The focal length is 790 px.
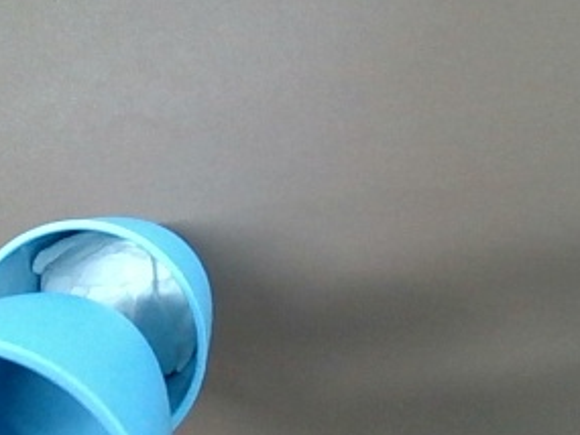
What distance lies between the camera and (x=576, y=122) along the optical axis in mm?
339

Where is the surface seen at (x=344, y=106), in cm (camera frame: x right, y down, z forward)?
(2.2, -4.7, 33.8)

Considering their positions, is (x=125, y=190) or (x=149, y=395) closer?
(x=149, y=395)

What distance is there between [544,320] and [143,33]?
0.691 ft

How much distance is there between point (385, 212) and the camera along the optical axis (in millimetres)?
342

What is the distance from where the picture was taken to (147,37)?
0.335 metres

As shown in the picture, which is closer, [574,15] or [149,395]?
[149,395]

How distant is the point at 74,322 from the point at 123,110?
167 mm

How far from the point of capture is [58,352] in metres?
0.159

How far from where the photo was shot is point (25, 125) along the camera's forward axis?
13.28 inches

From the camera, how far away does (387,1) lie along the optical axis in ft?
1.097

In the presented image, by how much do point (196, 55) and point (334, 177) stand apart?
0.079 metres

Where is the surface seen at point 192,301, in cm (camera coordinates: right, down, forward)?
(-3.3, 2.8, 26.4)

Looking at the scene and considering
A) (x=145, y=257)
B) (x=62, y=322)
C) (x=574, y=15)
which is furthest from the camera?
(x=574, y=15)

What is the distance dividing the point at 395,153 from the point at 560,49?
0.259 feet

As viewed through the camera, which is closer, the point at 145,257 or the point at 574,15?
the point at 145,257

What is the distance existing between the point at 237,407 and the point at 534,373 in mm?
129

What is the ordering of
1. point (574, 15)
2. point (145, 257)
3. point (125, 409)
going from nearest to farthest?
point (125, 409)
point (145, 257)
point (574, 15)

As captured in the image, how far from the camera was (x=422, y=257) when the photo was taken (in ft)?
1.128

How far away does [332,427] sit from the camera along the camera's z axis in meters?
0.350

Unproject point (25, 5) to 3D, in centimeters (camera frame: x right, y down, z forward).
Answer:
(-11.5, -9.3, 33.3)

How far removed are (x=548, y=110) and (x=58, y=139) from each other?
0.684 feet

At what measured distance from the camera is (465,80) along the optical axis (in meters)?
0.338
